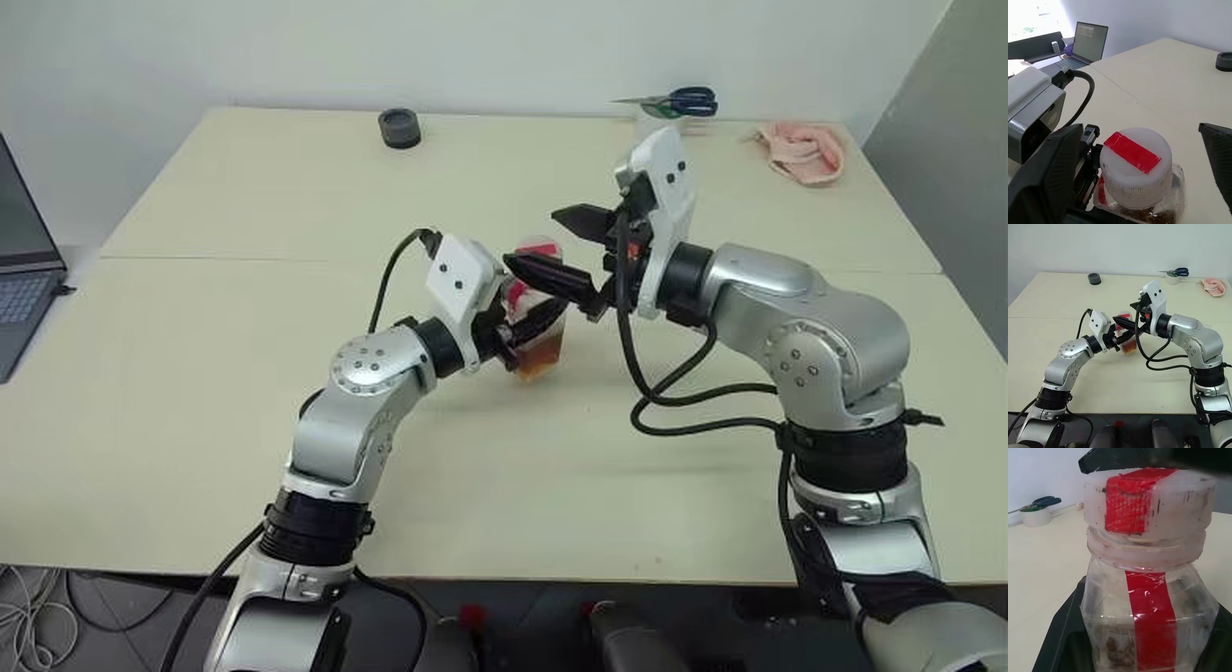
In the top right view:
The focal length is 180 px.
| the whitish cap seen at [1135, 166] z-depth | 10 centimeters |
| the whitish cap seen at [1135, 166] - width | 4 centimeters |
